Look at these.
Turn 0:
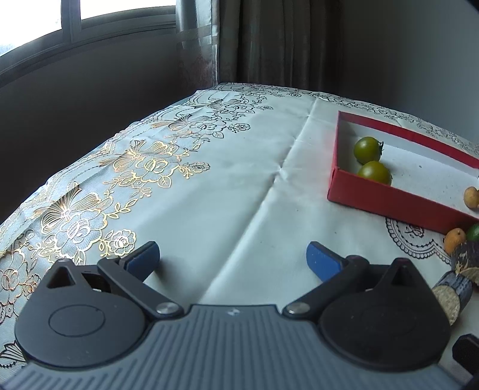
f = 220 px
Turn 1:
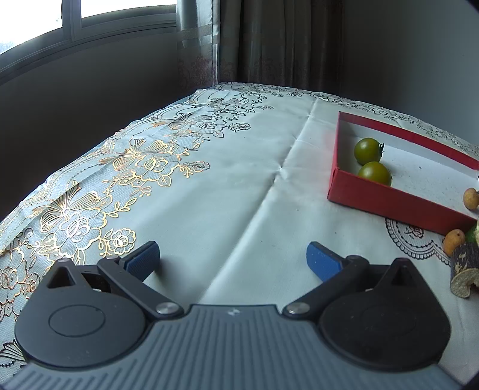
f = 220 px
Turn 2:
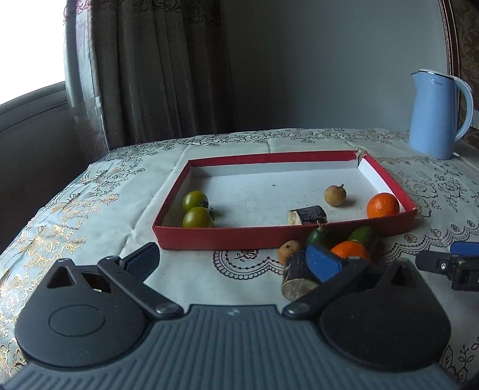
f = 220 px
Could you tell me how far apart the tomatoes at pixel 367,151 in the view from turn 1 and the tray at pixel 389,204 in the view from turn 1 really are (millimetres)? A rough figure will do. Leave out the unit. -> 86
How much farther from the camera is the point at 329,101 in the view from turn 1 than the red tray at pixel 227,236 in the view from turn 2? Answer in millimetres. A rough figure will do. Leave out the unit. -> 244
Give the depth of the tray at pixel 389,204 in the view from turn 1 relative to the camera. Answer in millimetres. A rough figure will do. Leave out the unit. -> 159
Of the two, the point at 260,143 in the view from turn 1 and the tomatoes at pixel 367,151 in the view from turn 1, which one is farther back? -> point at 260,143 in the view from turn 1
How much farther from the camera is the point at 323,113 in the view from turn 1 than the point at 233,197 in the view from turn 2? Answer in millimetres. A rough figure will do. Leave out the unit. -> 61
